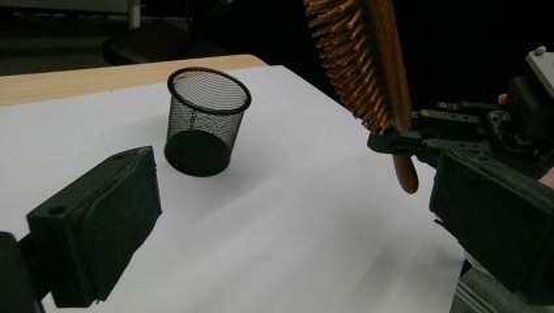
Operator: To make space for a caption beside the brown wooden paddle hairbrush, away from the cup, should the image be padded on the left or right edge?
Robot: right
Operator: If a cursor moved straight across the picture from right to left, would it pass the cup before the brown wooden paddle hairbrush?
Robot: no
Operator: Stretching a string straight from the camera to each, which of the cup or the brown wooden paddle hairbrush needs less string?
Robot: the brown wooden paddle hairbrush
